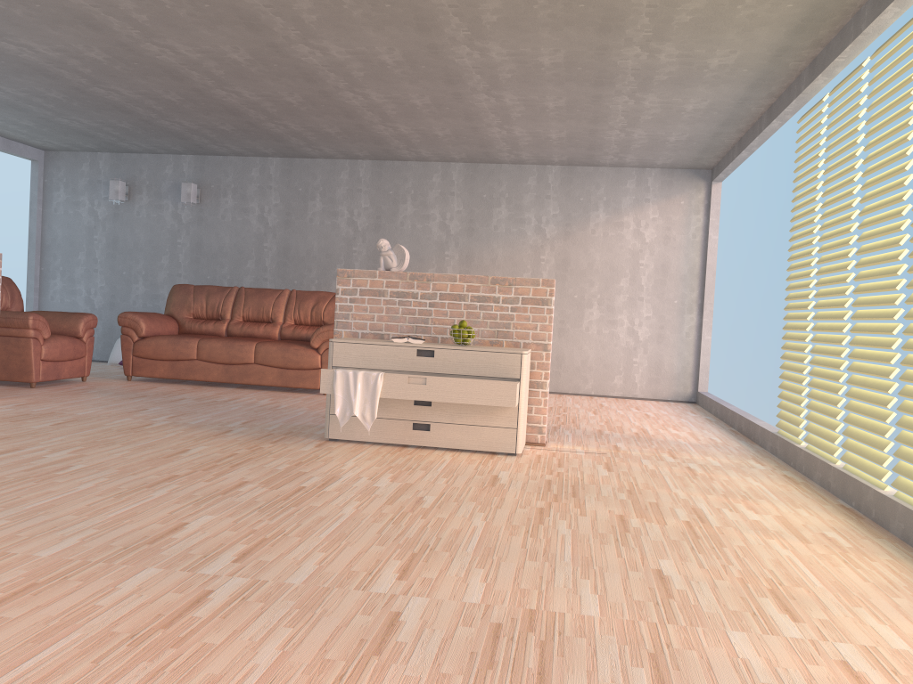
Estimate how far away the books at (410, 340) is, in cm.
480.9
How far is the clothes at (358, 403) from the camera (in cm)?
447.8
